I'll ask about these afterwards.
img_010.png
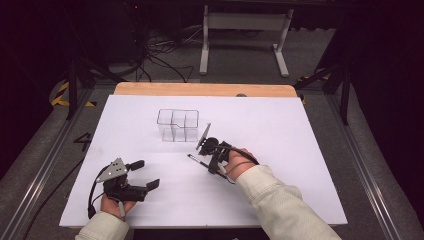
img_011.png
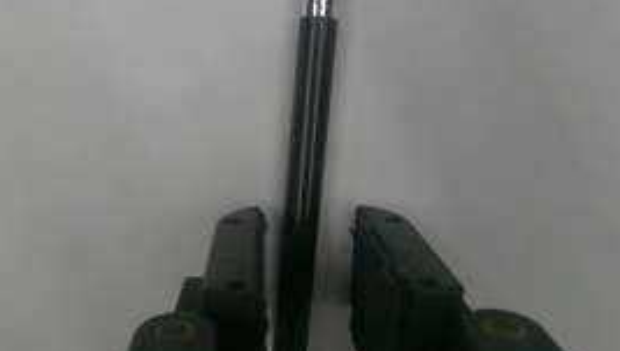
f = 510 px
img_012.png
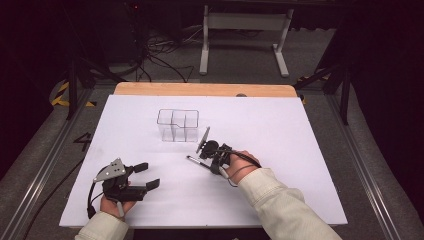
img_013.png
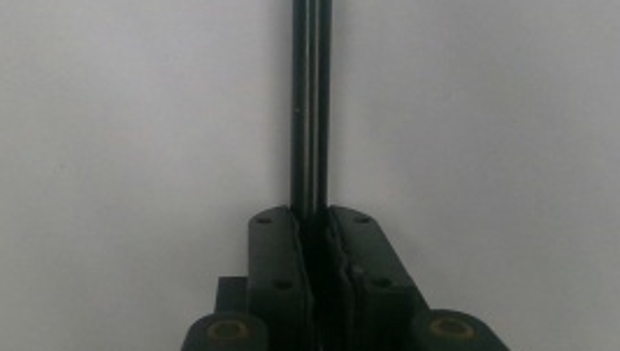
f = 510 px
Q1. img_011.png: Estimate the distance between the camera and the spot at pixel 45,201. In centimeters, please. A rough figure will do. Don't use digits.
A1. Eleven centimetres

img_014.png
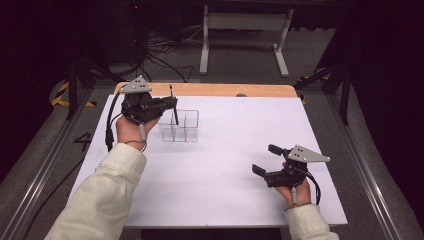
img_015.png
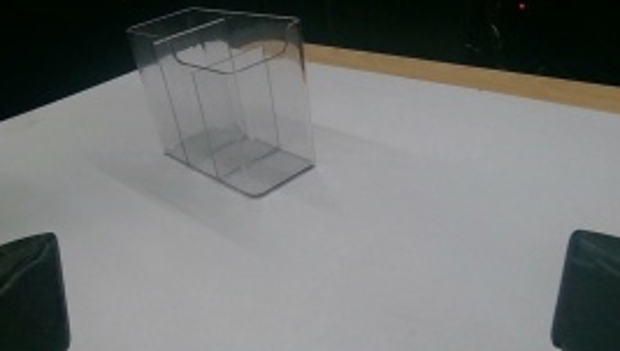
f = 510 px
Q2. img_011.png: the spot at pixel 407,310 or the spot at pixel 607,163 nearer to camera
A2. The spot at pixel 407,310

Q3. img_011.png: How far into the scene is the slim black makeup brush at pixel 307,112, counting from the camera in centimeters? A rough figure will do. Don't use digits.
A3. Eleven centimetres

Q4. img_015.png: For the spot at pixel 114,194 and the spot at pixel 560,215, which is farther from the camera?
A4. The spot at pixel 114,194

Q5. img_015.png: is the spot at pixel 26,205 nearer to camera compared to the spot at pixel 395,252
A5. No

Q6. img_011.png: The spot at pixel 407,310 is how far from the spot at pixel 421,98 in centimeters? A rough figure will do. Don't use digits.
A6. Five centimetres

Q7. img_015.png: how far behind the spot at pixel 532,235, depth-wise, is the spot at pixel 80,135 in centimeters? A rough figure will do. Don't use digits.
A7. Twenty centimetres

